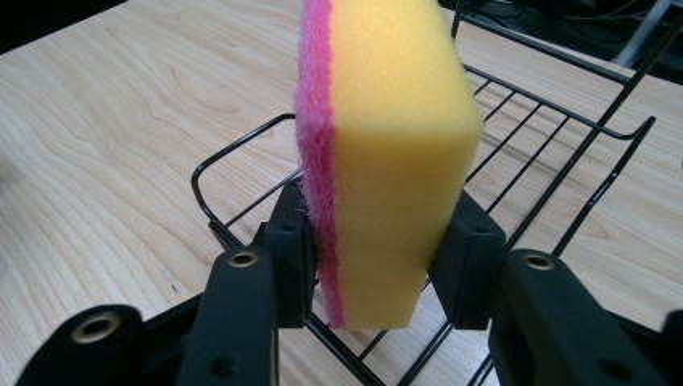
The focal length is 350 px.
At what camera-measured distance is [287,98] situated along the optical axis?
0.283 metres

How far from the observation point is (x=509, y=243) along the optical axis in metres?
0.194

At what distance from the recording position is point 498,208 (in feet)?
0.694

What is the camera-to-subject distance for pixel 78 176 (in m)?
0.243

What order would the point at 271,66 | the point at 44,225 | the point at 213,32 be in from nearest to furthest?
the point at 44,225 < the point at 271,66 < the point at 213,32

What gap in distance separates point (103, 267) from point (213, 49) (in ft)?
0.734

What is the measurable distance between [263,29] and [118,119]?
0.162 m

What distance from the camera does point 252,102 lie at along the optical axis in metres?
0.283

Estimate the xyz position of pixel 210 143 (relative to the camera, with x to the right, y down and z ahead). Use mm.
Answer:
(-95, -36, 255)

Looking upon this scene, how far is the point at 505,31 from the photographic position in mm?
227

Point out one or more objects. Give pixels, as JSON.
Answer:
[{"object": "sponge", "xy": [379, 161]}, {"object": "wire rack", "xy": [556, 113]}]

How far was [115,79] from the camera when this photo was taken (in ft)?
1.016

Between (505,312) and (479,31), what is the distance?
0.331 metres

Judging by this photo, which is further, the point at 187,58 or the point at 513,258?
the point at 187,58

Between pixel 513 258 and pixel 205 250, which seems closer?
pixel 513 258

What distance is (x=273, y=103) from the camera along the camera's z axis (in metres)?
0.280

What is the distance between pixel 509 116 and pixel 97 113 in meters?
0.325

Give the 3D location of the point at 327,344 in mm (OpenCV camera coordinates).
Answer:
(-4, 49, 112)
